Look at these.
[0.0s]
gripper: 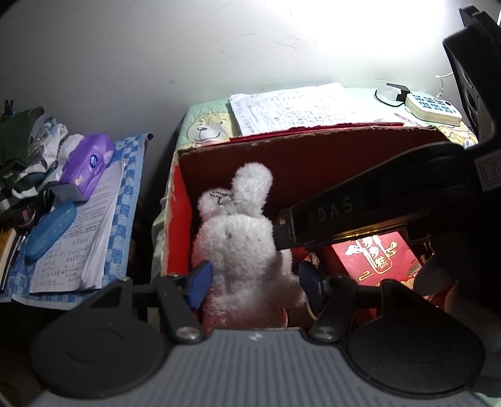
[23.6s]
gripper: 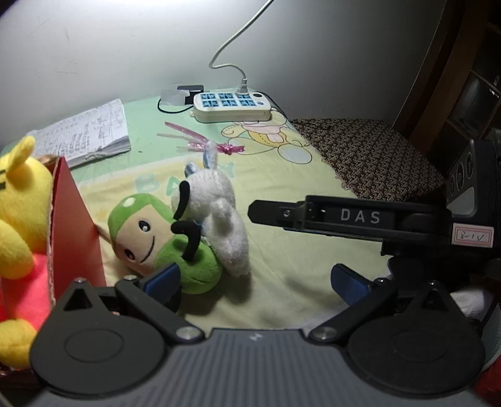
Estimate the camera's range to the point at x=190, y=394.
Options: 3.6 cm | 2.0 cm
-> 3.6 cm
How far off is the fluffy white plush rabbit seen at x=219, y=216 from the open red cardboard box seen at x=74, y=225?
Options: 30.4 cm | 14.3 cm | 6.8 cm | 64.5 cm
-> 14.3 cm
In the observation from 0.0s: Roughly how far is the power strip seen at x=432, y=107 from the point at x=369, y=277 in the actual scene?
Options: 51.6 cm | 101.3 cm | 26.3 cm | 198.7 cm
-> 51.6 cm
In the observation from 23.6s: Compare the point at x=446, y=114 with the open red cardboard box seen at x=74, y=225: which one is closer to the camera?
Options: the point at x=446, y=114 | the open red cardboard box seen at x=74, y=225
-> the open red cardboard box seen at x=74, y=225
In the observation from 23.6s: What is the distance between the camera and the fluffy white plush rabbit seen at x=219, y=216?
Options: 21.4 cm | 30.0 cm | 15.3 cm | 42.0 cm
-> 21.4 cm
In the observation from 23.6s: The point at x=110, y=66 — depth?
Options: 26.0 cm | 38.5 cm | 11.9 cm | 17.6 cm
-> 38.5 cm
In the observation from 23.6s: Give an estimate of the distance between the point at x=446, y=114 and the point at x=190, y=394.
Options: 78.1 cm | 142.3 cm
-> 142.3 cm
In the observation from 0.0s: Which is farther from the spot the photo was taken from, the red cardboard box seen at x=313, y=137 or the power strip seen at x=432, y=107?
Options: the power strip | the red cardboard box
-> the power strip
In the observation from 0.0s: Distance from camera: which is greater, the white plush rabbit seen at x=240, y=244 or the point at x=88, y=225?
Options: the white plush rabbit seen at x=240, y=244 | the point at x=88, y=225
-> the point at x=88, y=225
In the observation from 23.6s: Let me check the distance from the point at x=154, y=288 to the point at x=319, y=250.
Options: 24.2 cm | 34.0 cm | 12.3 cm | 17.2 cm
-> 24.2 cm
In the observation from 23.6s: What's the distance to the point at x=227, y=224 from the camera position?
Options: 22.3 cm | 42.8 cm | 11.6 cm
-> 22.3 cm
